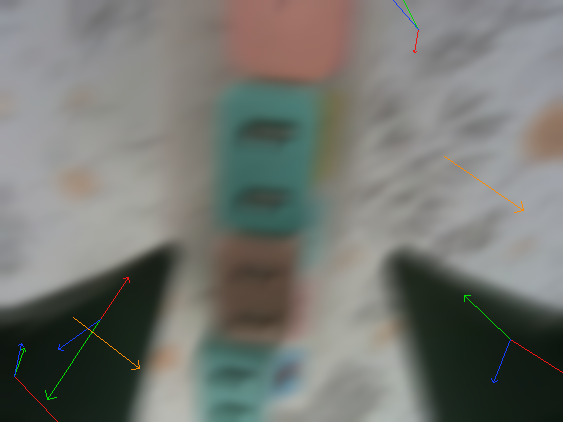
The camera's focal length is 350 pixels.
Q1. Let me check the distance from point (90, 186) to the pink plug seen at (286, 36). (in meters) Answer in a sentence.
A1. The straight-line distance between point (90, 186) and the pink plug seen at (286, 36) is 0.129 m.

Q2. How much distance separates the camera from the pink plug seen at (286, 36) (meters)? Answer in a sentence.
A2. The camera sees the pink plug seen at (286, 36) at a depth of 0.089 m.

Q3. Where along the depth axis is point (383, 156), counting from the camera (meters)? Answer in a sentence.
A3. The image puts point (383, 156) at a depth of 0.169 m.

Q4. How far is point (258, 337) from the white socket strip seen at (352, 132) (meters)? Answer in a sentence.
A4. The distance separating point (258, 337) and the white socket strip seen at (352, 132) is roughly 0.082 m.

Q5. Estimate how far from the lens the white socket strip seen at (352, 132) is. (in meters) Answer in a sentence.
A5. The scene depth at the white socket strip seen at (352, 132) is 0.133 m.

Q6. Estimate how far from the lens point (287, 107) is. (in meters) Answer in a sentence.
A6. From where the picture was taken, point (287, 107) is about 0.087 m away.

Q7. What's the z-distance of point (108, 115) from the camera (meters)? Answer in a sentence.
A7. The distance between the lens and point (108, 115) is 0.156 m.

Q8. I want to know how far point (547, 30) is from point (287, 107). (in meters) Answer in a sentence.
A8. From point (547, 30) to point (287, 107) it is 0.141 m.

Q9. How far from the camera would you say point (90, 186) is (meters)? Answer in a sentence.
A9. The estimated depth of point (90, 186) from the camera is 0.168 m.

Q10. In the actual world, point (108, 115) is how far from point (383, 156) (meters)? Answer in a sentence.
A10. distance from point (108, 115) to point (383, 156) is roughly 0.130 m

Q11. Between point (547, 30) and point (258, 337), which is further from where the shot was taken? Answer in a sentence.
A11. Checking point (258, 337) against point (547, 30), the farther from the camera turns out to be point (547, 30).

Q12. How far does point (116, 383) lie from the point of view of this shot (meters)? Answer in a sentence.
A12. Relative to the camera, point (116, 383) sits at a depth of 0.101 m.

